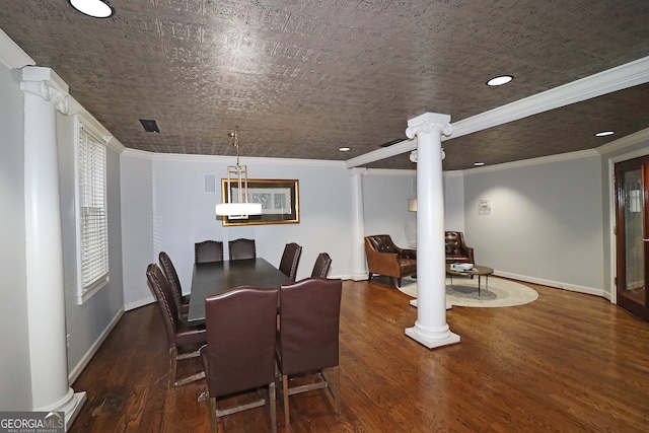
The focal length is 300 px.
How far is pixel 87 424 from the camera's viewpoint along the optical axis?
2041mm

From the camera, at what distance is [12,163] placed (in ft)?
5.83

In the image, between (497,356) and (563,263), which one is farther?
(563,263)

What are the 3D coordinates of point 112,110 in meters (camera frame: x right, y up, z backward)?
(-1.98, 0.99, -2.75)

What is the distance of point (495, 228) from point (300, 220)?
4129 millimetres

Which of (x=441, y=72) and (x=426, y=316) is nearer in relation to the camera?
(x=441, y=72)

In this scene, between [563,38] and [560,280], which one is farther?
[560,280]

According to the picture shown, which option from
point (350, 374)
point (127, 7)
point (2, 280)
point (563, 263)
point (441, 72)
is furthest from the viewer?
point (563, 263)

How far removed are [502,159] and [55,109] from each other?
20.1 feet

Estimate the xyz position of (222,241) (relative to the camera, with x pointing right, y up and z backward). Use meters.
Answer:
(-1.76, -0.44, -5.12)

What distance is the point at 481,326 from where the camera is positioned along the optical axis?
3615mm

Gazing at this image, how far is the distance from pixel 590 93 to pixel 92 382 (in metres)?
4.65

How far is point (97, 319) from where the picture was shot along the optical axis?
3227mm

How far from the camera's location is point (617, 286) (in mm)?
4285

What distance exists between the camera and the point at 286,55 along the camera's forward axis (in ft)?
6.07

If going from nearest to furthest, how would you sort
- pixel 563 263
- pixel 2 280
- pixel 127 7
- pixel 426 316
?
pixel 127 7 < pixel 2 280 < pixel 426 316 < pixel 563 263

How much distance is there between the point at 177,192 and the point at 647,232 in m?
6.55

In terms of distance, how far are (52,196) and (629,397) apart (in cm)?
437

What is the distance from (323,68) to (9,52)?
72.6 inches

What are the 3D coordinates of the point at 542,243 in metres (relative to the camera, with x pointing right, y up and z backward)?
(4.00, -0.50, -5.45)

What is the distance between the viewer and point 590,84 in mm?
2205

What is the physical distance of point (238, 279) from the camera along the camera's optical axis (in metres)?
3.11

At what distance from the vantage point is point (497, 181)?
20.3 ft
